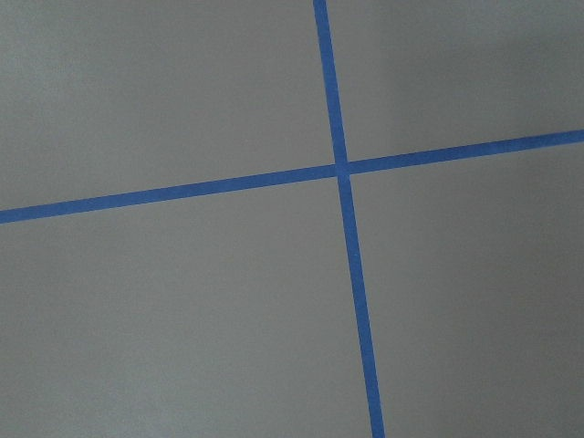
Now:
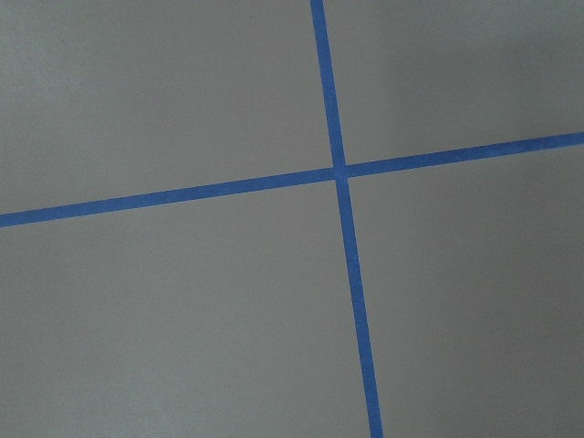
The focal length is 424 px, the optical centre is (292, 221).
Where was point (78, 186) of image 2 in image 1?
[79, 182]
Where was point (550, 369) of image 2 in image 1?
[551, 366]
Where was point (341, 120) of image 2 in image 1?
[343, 117]
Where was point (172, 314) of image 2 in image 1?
[173, 311]
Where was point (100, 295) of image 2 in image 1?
[101, 291]
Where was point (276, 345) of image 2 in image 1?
[278, 342]
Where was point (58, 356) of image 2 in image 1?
[59, 353]
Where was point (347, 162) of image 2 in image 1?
[349, 159]
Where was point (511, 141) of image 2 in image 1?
[513, 139]
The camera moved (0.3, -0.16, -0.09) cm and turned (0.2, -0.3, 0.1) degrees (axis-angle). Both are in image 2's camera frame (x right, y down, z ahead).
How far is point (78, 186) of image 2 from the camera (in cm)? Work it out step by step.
In image 1: (79, 182)
Lens distortion: small
Without the rotation = (79, 182) rotated by (-0.2, 0.3, -0.1) degrees = (82, 184)
Shift in x = 82 − 78 = 4 px, too small to triangulate
Estimated depth ≈ 33.1 cm
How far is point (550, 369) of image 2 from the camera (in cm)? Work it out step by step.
In image 1: (551, 366)
Lens distortion: small
Without the rotation = (551, 366) rotated by (-0.2, 0.3, -0.1) degrees = (555, 368)
Shift in x = 555 − 550 = 5 px, too small to triangulate
Estimated depth ≈ 33.5 cm
